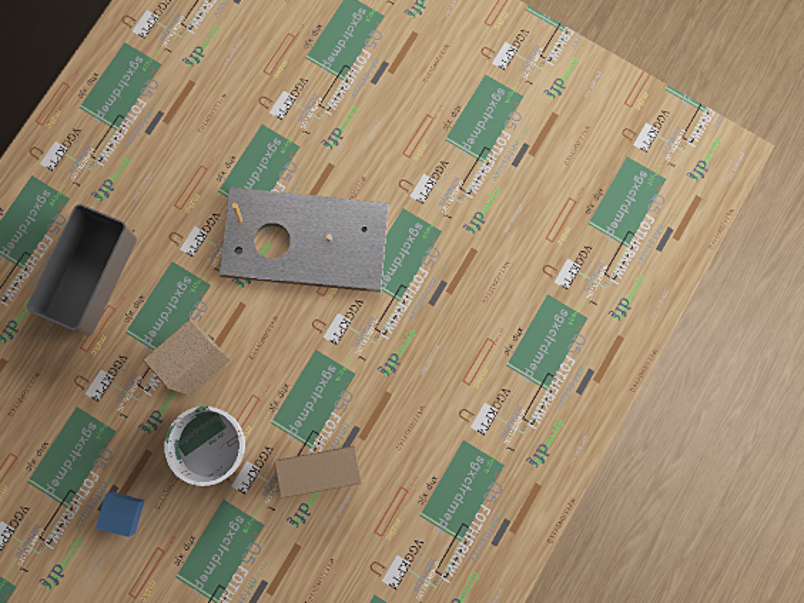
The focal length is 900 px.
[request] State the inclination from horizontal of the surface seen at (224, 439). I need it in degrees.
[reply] 0
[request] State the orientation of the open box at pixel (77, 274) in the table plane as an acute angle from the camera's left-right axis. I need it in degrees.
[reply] 68
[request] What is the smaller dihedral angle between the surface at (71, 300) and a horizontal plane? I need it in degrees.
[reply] 0
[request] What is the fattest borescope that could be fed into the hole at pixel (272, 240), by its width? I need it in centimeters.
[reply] 3
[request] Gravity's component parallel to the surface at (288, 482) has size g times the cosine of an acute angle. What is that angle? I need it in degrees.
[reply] 90
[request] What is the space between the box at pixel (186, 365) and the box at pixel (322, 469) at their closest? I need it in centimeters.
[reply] 10
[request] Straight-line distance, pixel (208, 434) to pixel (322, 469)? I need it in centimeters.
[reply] 12
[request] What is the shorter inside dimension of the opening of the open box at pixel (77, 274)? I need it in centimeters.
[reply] 5
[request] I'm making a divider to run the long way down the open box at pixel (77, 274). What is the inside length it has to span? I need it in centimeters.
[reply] 10
